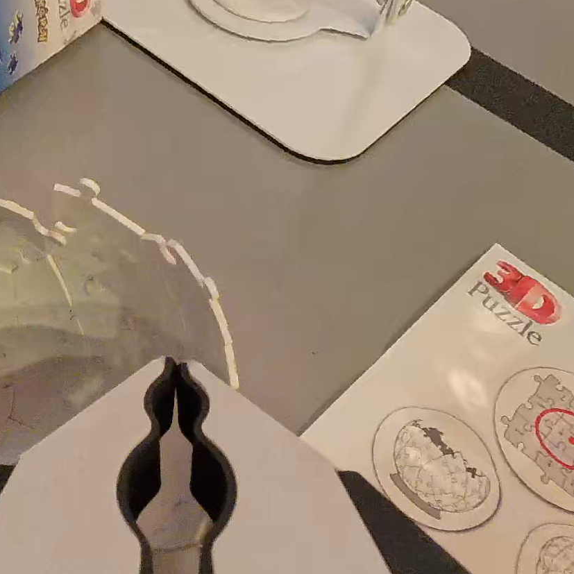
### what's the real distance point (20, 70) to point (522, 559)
0.303 metres

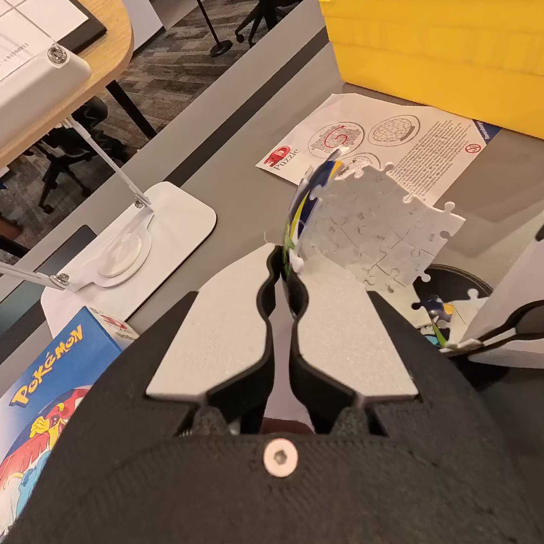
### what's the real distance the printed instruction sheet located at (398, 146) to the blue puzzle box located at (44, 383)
0.378 metres

